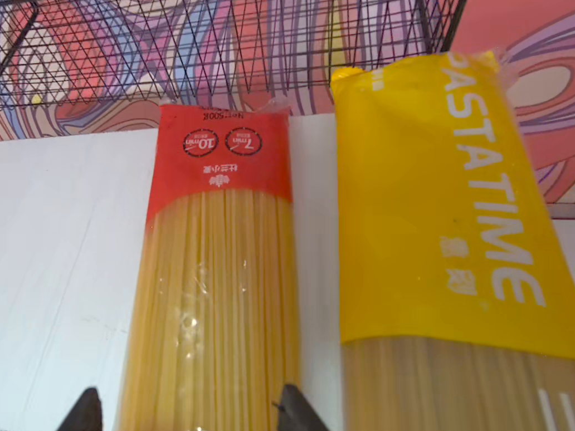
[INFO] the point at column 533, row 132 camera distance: 0.541 m
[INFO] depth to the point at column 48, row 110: 0.516 m
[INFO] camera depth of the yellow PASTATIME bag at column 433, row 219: 0.176 m
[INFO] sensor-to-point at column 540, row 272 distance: 0.166 m
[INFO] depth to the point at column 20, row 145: 0.274 m
